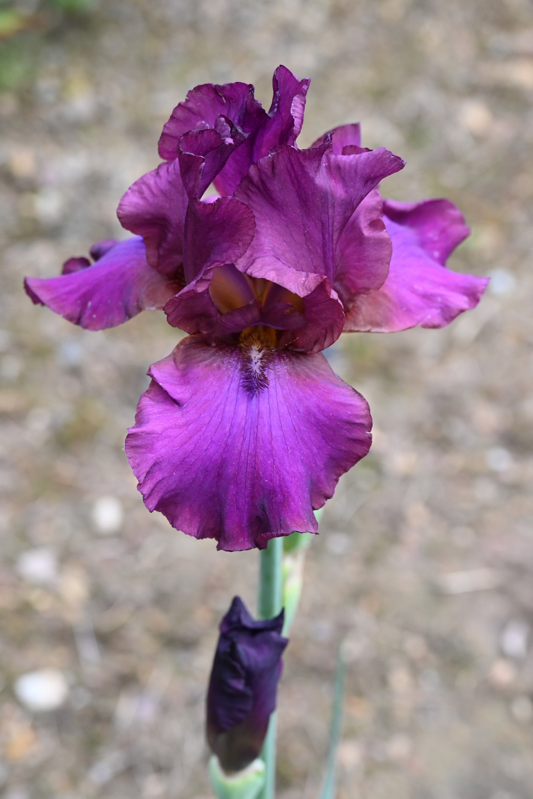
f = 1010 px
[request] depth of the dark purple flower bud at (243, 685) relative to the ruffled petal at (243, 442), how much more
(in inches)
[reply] 2.0 inches.
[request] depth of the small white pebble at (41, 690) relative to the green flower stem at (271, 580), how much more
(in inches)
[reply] 9.5 inches.
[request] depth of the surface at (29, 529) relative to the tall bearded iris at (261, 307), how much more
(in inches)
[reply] 13.5 inches.
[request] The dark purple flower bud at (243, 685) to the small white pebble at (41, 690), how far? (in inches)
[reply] 11.1 inches.
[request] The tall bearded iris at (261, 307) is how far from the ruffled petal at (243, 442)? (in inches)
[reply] 1.9 inches.
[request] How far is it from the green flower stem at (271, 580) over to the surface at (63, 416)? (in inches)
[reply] 16.4 inches.
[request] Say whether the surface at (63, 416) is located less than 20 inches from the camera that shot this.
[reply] No.
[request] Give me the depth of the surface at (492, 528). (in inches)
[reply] 26.8 inches.
